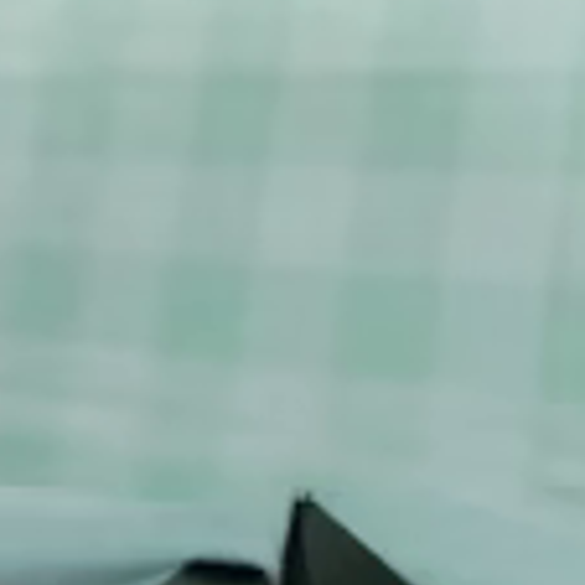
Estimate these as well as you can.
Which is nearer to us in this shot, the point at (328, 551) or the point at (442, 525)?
the point at (328, 551)
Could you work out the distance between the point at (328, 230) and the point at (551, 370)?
~106 mm
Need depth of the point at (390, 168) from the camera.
~464 mm
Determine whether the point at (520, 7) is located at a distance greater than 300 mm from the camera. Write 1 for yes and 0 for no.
1
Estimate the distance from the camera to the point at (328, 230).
~468 mm
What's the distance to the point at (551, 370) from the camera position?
~416 mm
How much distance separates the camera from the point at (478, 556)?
~416 mm
